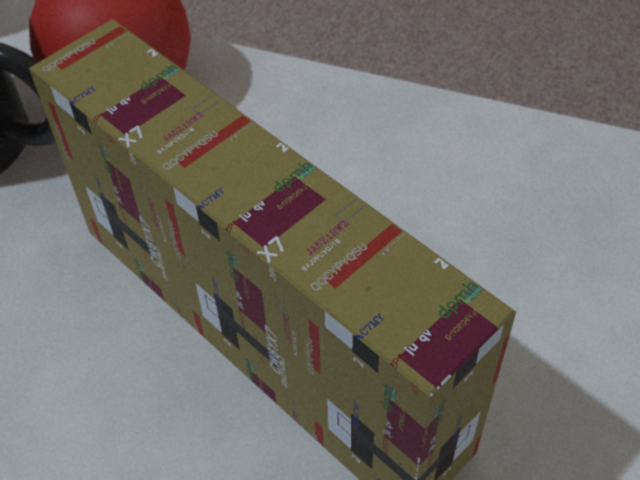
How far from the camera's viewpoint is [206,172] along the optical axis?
0.268m

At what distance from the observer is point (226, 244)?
262 mm

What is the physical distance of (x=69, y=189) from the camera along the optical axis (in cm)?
38.6

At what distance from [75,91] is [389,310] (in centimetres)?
13.0

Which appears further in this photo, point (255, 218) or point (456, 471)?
point (456, 471)

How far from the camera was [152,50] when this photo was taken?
302 millimetres

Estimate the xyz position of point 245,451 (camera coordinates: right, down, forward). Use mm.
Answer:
(-26, 74, 311)

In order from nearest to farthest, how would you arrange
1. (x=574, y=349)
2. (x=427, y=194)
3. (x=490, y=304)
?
(x=490, y=304) → (x=574, y=349) → (x=427, y=194)

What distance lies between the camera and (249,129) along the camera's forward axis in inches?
10.96

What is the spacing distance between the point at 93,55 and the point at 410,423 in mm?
162

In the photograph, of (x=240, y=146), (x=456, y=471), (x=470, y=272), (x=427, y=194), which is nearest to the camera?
(x=240, y=146)

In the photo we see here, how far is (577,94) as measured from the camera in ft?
5.248

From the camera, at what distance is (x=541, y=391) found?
32.3 centimetres

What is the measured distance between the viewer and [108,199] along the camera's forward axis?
1.056ft

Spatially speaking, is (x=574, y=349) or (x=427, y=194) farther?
(x=427, y=194)

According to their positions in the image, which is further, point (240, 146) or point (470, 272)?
point (470, 272)

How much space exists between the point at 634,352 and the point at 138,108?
19.9 centimetres

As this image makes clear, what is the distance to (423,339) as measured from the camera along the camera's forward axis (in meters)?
0.231

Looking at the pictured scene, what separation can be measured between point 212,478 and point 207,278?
0.070m

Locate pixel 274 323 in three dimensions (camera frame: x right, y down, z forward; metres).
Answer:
(-0.014, 0.025, 0.272)

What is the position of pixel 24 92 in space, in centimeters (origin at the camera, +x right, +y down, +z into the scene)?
(-14.0, -7.0, 42.3)

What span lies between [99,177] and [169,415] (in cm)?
8.8

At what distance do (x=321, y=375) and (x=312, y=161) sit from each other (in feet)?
0.475
